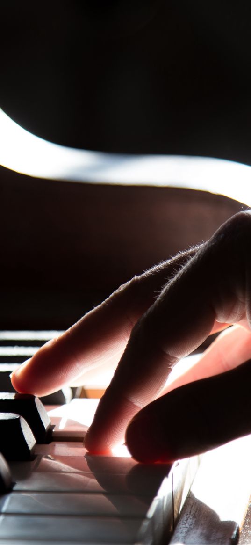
What's the camera depth reading for the piano key seen at <88, 483>? The piano key seen at <88, 483> sits about 28.0 centimeters away.
What's the range from the camera to the surface at <10, 8>? The depth is 30.0 centimeters.
I need the actual distance from the piano key seen at <88, 483> to the surface at <183, 420>, not the on-screen one. 4.2 centimeters or so.
